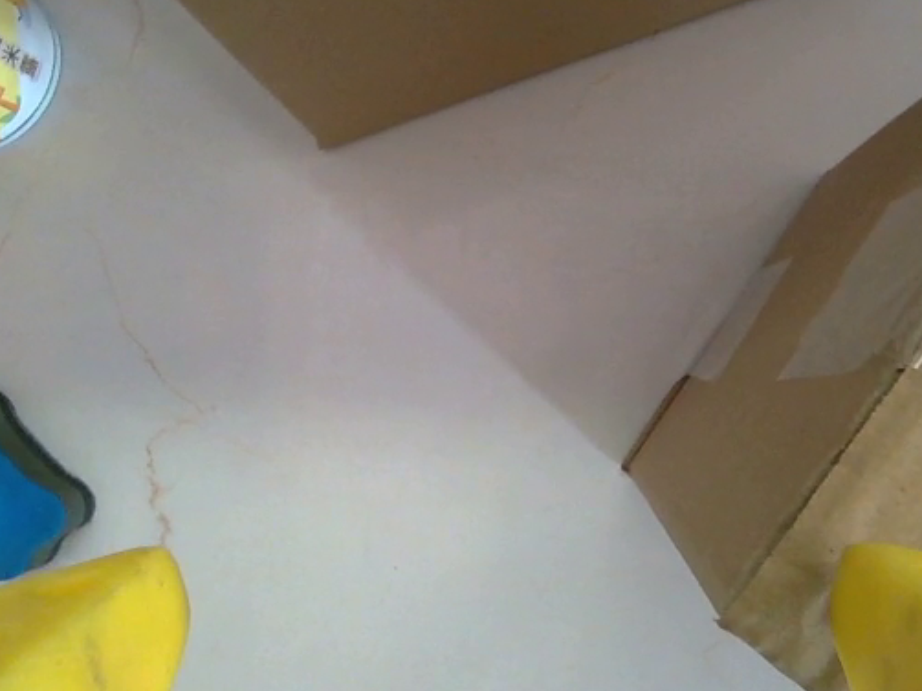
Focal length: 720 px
(1) The cardboard box at <380, 0> sits on which side of the fingers, left or right?
Solution: left
(2) Vertical misalignment, gripper frame, to the cardboard box at <380, 0>: how much and which way?
Solution: up by 2.5 inches
(3) At what distance from the camera does the cardboard box at <380, 0> appear?
Solution: 7.8 inches
